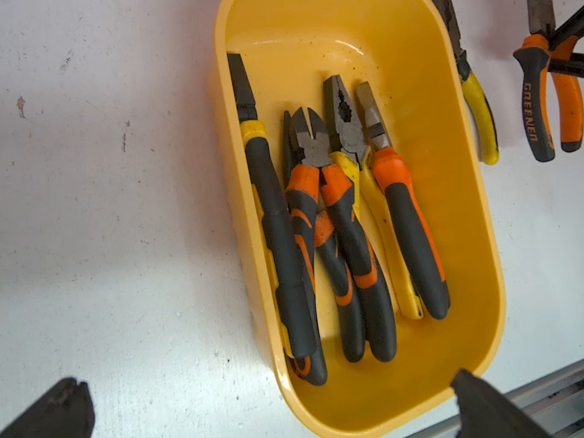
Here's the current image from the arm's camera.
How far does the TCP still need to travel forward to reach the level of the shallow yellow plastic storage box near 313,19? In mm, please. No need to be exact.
227
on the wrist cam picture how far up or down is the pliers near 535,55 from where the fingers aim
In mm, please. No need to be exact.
up: 34
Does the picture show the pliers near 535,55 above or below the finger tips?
above
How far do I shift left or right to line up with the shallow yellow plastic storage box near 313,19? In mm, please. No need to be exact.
right: 33
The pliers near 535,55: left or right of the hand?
right
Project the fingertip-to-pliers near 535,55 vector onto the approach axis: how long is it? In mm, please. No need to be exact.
254
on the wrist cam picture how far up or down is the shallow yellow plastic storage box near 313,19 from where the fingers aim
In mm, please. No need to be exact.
up: 62
